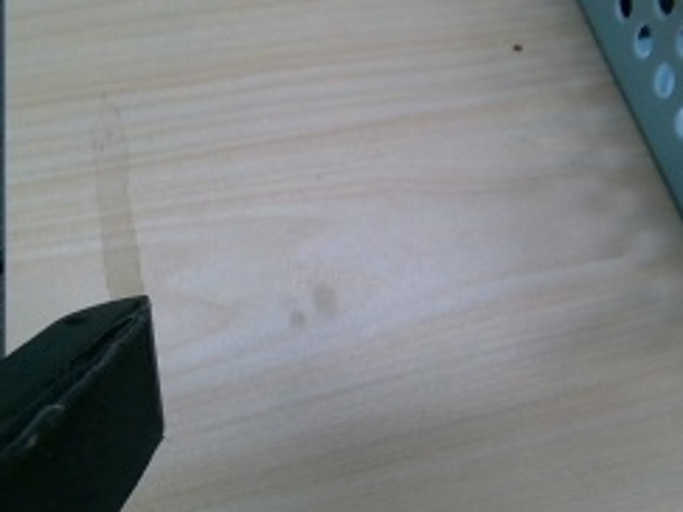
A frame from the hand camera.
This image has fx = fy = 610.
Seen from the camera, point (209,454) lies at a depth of 15.4 centimetres.
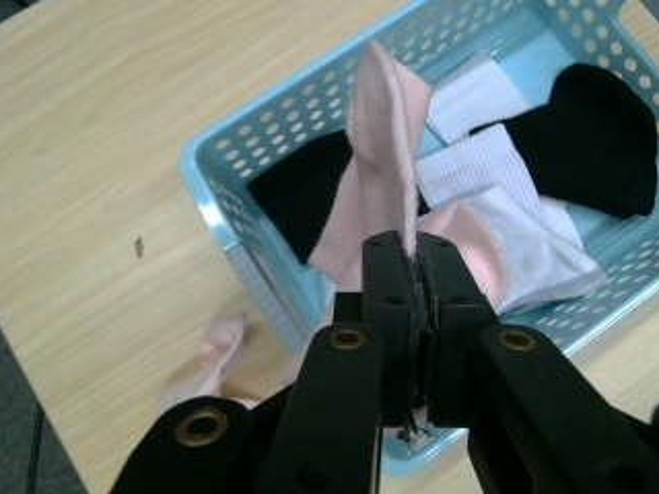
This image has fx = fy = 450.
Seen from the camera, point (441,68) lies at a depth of 32.9 centimetres.
